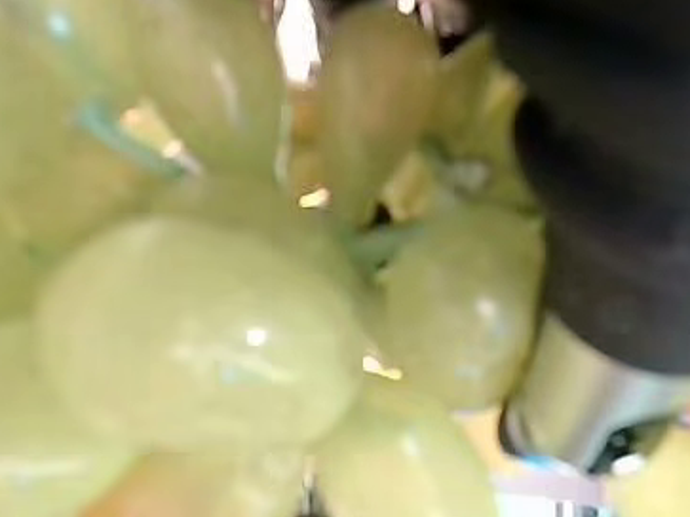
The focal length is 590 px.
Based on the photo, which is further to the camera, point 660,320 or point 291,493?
point 291,493

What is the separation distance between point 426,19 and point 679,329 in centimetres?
5.5

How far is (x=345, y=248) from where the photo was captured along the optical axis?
0.276ft

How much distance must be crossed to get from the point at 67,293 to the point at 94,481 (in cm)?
2.3

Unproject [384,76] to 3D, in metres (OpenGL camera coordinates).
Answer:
(0.006, 0.025, -0.089)

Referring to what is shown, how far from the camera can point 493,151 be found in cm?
8.6

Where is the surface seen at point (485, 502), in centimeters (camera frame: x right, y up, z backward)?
(2.1, -3.6, -8.4)

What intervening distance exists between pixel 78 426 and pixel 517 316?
0.053 metres

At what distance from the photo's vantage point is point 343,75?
9.0 centimetres

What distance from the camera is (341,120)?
0.298 ft

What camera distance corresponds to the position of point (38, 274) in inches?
2.98

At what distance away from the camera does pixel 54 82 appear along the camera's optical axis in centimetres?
7.7

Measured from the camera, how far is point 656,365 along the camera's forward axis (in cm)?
6.5

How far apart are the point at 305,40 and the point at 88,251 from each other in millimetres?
46

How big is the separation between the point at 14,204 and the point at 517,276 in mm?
61

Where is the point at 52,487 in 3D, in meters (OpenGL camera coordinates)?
(-0.034, -0.027, -0.070)

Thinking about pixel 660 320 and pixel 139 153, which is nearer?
pixel 660 320

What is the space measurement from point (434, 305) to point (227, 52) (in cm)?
4.2

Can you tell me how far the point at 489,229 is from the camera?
79 mm

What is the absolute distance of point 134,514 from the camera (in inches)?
3.20
